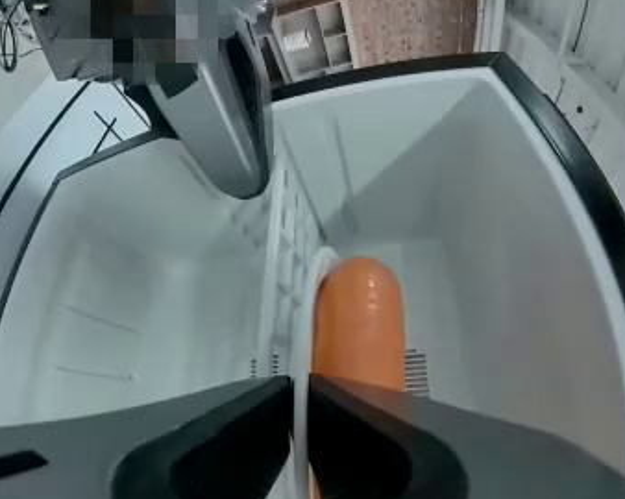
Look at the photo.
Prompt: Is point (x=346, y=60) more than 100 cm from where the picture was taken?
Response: Yes

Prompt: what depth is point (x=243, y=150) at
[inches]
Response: 5.1 in

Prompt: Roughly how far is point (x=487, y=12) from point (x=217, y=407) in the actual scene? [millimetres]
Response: 3097 mm

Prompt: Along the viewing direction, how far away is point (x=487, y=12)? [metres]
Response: 1.748 m

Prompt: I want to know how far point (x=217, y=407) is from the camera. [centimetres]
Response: 7.5 cm

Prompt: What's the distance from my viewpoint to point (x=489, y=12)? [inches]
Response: 68.1 in

